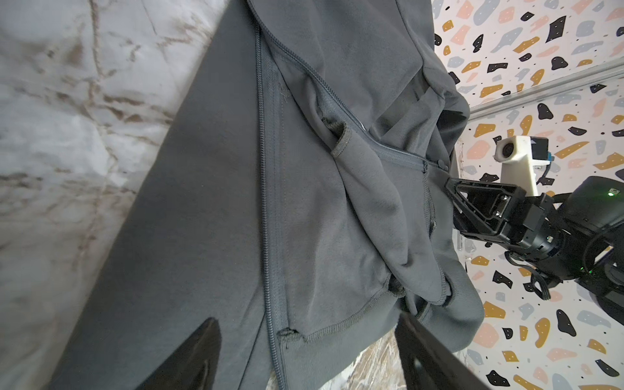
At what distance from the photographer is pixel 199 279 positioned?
0.435 feet

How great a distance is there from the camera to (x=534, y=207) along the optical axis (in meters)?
0.26

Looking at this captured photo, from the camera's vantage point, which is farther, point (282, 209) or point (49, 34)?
point (282, 209)

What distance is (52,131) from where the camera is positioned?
0.326 feet

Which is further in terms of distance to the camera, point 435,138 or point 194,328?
point 435,138

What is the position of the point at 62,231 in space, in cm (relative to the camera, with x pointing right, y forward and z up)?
(-11.2, 9.9, -1.1)

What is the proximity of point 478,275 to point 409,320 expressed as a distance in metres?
0.72

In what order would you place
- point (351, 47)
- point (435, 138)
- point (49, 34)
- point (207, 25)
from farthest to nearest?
point (435, 138)
point (351, 47)
point (207, 25)
point (49, 34)

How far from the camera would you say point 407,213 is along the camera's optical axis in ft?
0.88

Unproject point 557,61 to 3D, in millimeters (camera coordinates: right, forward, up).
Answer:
(598, 522, 325)

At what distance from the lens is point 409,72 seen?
238 millimetres

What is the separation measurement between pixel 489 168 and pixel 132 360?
86.0cm

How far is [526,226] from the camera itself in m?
0.26

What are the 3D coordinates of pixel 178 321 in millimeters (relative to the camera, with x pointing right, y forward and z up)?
(-73, 124, -61)

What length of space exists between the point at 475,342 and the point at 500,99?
65.7cm

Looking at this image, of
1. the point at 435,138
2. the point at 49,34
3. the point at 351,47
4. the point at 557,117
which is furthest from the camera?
the point at 557,117

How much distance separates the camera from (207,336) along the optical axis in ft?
0.27

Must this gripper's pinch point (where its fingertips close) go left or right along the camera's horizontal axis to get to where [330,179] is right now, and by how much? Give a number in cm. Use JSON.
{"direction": "right", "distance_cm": 2.3}

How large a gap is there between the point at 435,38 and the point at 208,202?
626 mm

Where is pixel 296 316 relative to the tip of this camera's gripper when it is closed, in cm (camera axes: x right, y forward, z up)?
(-0.8, 7.8, -3.1)

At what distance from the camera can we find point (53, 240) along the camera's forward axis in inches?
3.82

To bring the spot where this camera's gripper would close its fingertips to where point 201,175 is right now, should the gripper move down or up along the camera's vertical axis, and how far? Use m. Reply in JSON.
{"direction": "up", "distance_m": 0.069}

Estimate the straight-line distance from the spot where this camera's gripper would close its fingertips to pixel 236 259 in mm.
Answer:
74

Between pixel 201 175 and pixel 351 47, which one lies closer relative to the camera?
pixel 201 175

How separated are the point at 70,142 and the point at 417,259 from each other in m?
0.29

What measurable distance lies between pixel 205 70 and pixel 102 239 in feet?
0.36

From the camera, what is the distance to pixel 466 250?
2.147 ft
